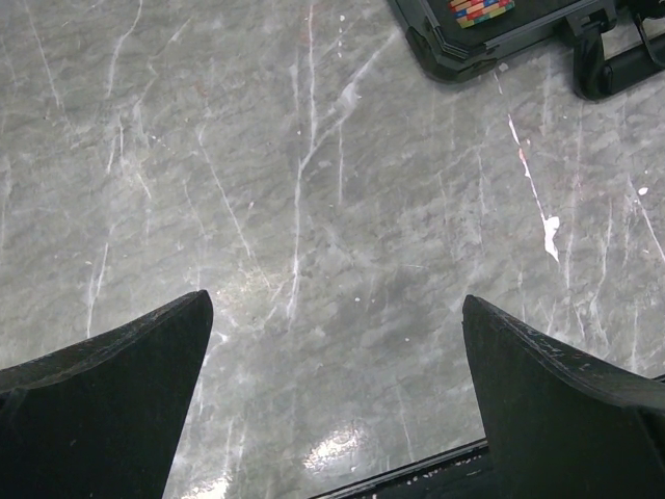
The point at x=434, y=436 appears at a camera distance of 30.4 cm.
In the real scene, the point at x=177, y=408 and the point at x=587, y=199 are separated by 32.1 cm, point to point.
Seen from the camera, the point at x=587, y=199 lies at a depth of 32.7 cm.
